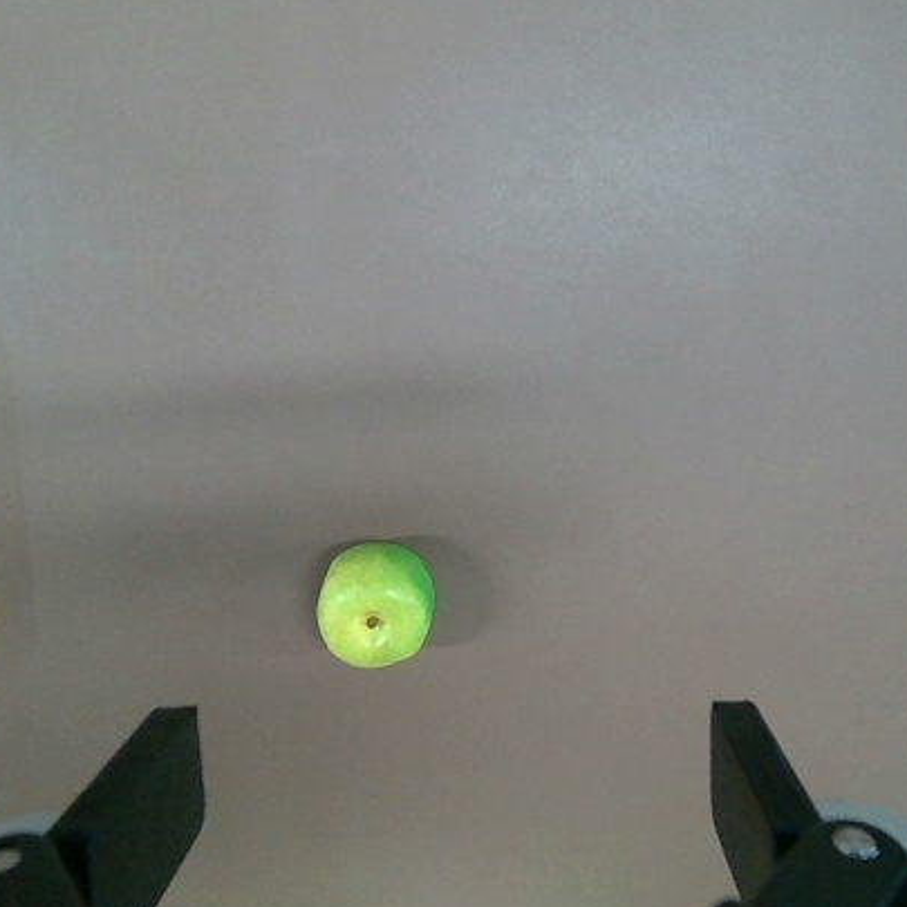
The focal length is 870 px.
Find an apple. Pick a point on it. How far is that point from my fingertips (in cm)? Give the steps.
Where the fingertips would meet: pixel (456, 720), depth ≈ 16.4 cm
Apple: pixel (377, 608), depth ≈ 55.6 cm
Ahead = object depth − fingertip depth = 55.6 − 16.4 = 39.2 cm
Right of the fingertips ≈ -7.7 cm
Down from the fingertips ≈ 7.1 cm
Distance = √(ahead² + right² + down²) = √(39.2² + (-7.7)² + 7.1²) = 40.6 cm
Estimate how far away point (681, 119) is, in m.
0.574
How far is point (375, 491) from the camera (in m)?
0.612
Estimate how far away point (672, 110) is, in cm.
57.3
